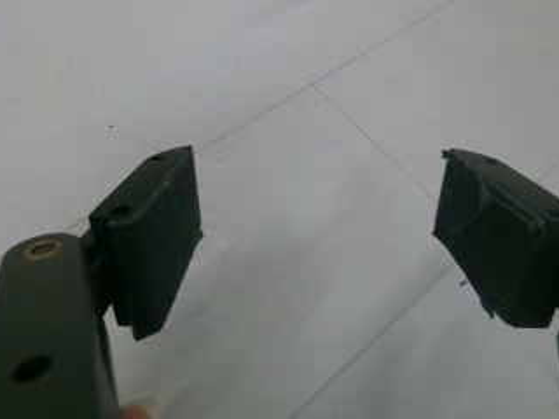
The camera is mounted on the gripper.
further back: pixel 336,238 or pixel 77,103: pixel 77,103
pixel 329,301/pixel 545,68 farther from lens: pixel 545,68
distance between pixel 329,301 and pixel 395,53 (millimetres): 121
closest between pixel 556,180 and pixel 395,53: pixel 556,180
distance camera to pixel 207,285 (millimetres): 125
